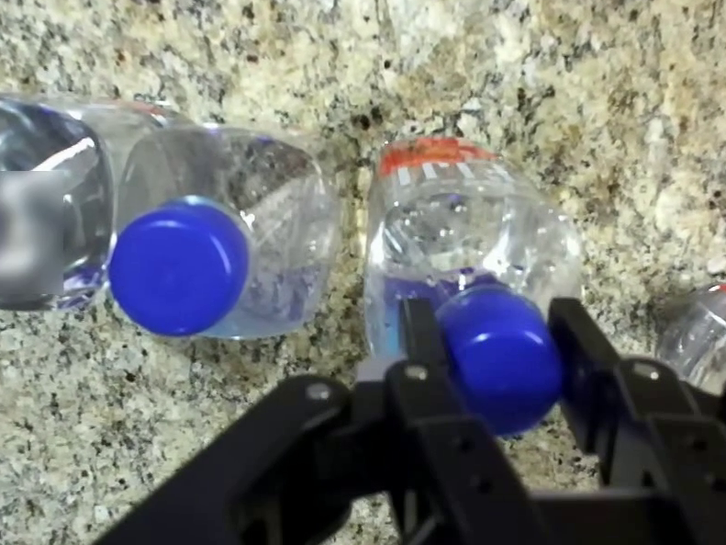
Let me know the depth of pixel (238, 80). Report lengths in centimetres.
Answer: The camera is 31.8 centimetres from pixel (238, 80).
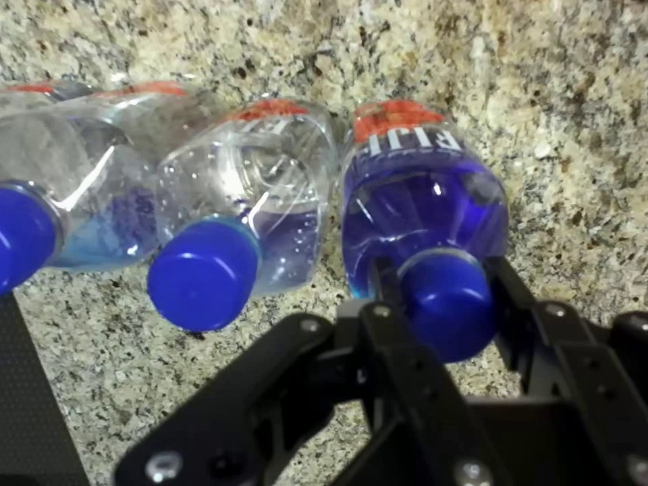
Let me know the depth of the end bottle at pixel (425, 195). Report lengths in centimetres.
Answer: The camera is 17.3 centimetres from the end bottle at pixel (425, 195).
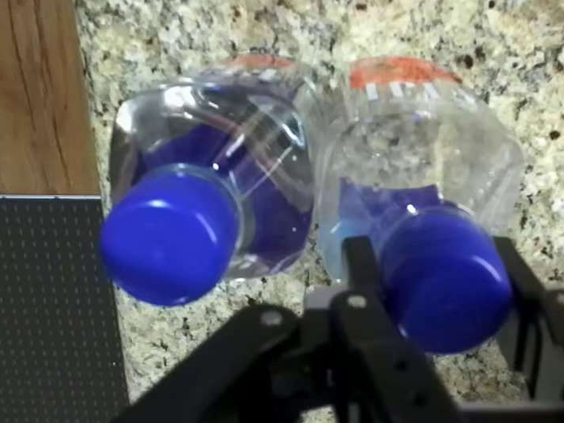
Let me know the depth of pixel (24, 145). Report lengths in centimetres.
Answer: The camera is 126.3 centimetres from pixel (24, 145).
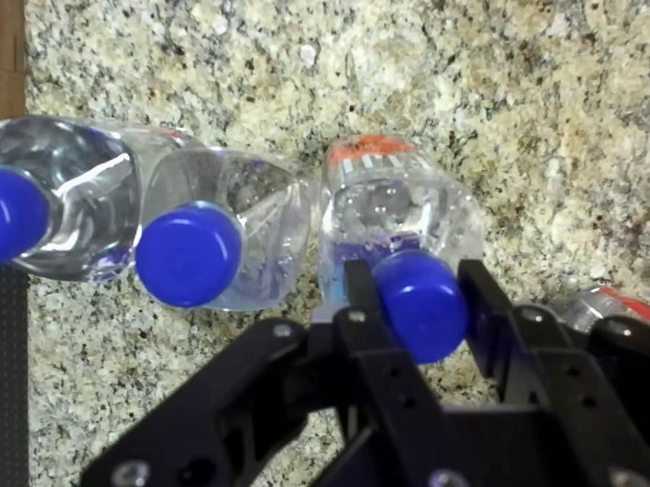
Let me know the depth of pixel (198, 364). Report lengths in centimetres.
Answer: The camera is 35.4 centimetres from pixel (198, 364).
